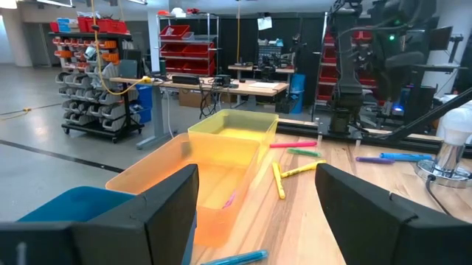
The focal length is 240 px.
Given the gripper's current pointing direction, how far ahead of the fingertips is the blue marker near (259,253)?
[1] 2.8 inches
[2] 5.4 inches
[2]
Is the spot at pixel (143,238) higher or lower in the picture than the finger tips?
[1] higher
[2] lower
[2]
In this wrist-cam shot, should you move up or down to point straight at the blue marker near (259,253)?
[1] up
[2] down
[2]
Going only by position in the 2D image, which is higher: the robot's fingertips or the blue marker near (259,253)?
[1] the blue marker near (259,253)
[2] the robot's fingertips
[2]
